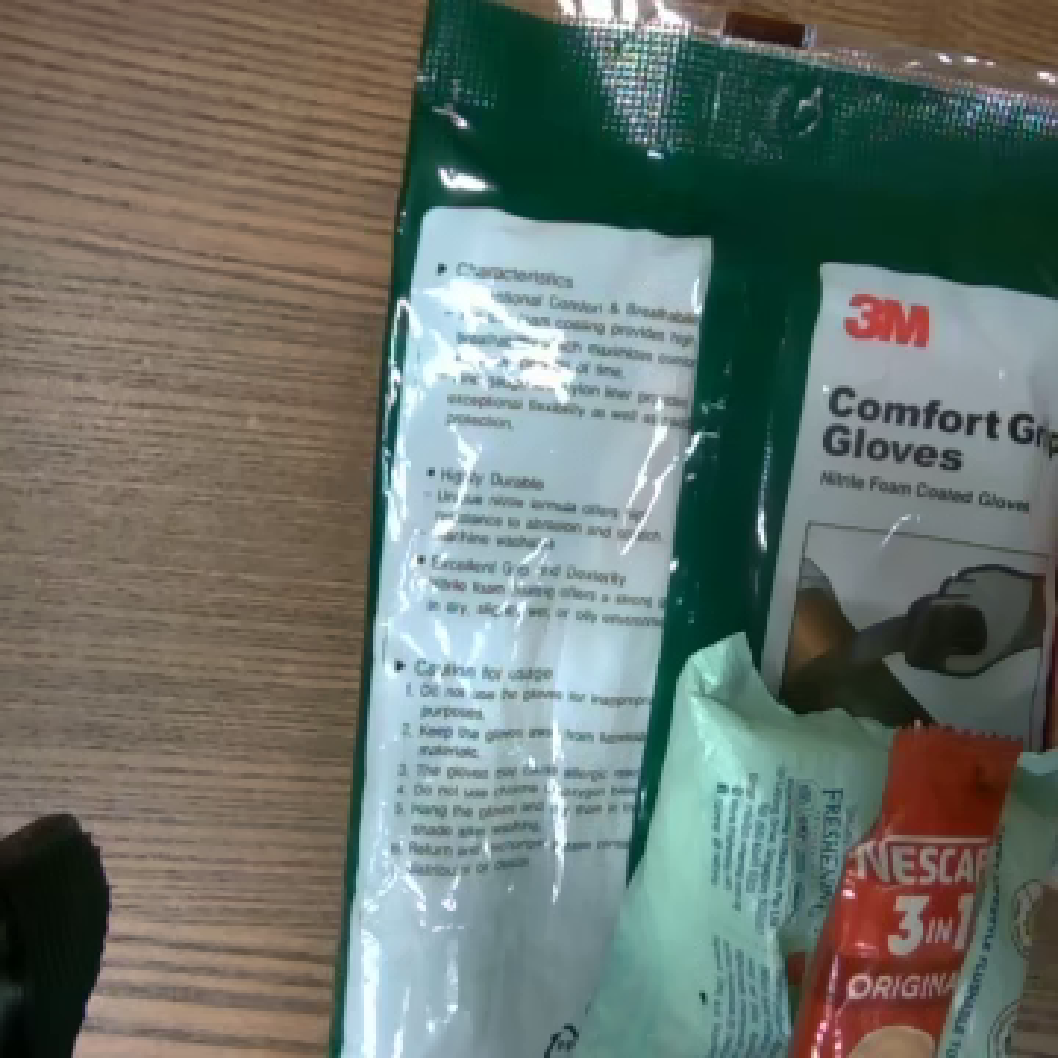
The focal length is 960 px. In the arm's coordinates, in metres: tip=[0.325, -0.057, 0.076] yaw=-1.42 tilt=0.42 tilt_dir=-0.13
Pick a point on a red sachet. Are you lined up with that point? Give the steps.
Red sachet: pixel (897, 930)
Spot straight below the gripper: (544, 703)
Gap right in the image ≈ 0.046 m
Gap up in the image ≈ -0.023 m
Image right, in the arm's axes = (cos(yaw), sin(yaw)) = (cos(-1.42), sin(-1.42)) = (0.150, -0.989)
Image up, in the arm's axes = (-sin(yaw), cos(yaw)) = (0.989, 0.150)
Move = gap right × image right + gap up × image up = 0.046 × (0.150, -0.989) + (-0.023) × (0.989, 0.150) = (-0.016, -0.049) m
New position = tip + move = (0.325, -0.057) + (-0.016, -0.049) = (0.309, -0.106) m
Distance to move = √((-0.016)² + (-0.049)²) = 0.052 m
Lined up (within 0.02 m)? 0.052 ≥ 0.02, so no
